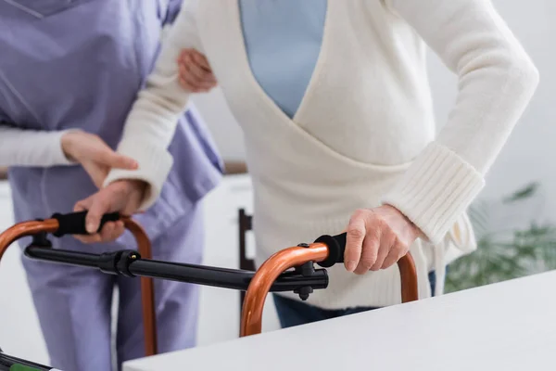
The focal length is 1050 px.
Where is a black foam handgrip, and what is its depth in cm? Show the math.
Position in the image: (78, 223)
Edges: (53, 233), (119, 217)
Size in pixels = sqrt((119 - 53)**2 + (233 - 217)**2) = 68 px
True size ~ 11.0 cm
Distance from the camera = focal length * true size / size in pixels = 1050 * 11.0 / 68 = 169.9 cm
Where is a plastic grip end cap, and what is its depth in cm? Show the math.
Position in the image: (332, 250)
Edges: (330, 236), (333, 264)
Size in pixels = sqrt((333 - 330)**2 + (264 - 236)**2) = 28 px
True size ~ 3.6 cm
Distance from the camera = focal length * true size / size in pixels = 1050 * 3.6 / 28 = 135.0 cm
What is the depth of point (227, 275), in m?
1.337
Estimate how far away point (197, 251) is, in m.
2.193
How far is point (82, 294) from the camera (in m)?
2.024
